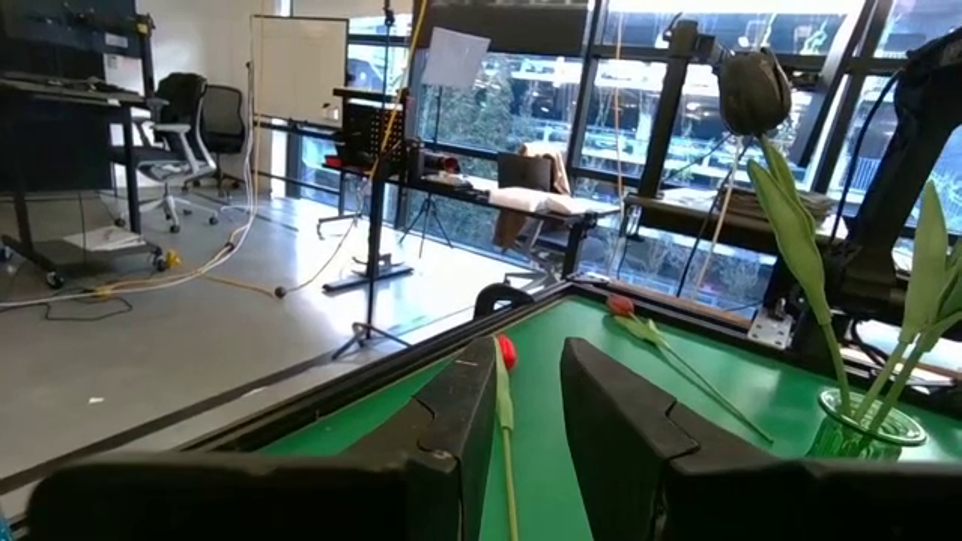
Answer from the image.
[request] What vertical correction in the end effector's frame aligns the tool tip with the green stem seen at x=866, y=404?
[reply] 10.9 cm down
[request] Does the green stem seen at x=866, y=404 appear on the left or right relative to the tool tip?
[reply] right
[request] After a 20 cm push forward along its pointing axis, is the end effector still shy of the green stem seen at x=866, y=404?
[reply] no
